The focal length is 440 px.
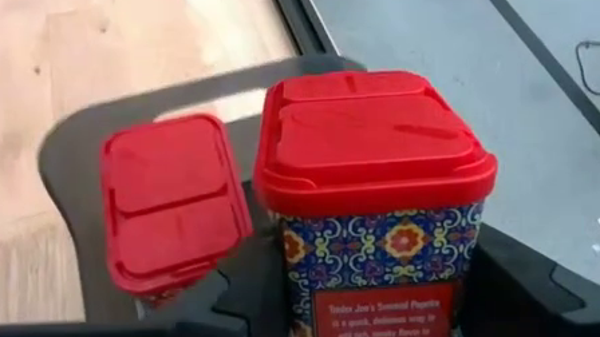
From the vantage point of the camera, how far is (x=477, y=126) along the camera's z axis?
1.322m

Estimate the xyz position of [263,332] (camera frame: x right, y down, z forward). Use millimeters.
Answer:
(-6, 26, 70)

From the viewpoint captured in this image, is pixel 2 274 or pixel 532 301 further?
pixel 2 274

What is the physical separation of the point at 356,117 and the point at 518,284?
4.6 cm

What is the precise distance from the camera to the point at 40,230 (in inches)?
9.26

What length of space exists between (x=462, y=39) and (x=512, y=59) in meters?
0.188

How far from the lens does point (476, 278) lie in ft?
0.266

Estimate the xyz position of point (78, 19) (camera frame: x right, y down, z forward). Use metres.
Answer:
(-0.156, -0.106, 0.313)

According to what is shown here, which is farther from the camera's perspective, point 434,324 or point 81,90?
point 81,90

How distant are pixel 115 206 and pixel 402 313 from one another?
0.107 meters

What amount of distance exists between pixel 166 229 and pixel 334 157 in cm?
8.7

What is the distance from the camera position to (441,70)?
1434mm

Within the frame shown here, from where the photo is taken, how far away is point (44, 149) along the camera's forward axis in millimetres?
168

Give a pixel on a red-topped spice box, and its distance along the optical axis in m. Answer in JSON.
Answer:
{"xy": [374, 217], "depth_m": 0.079}

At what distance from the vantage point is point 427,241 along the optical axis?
0.081 metres

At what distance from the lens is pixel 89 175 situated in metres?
0.177

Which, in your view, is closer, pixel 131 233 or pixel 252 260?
pixel 252 260

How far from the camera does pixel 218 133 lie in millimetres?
168
